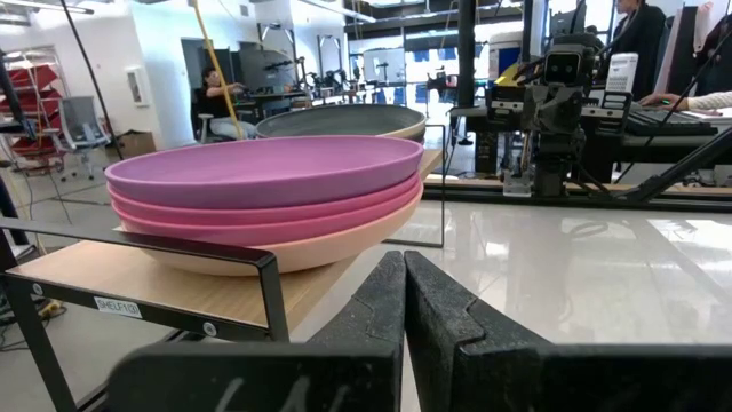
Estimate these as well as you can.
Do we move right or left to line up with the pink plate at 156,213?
left

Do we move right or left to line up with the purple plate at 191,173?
left

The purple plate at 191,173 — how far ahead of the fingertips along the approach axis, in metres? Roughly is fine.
0.17 m

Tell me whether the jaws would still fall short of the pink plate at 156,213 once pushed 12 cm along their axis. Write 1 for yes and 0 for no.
0

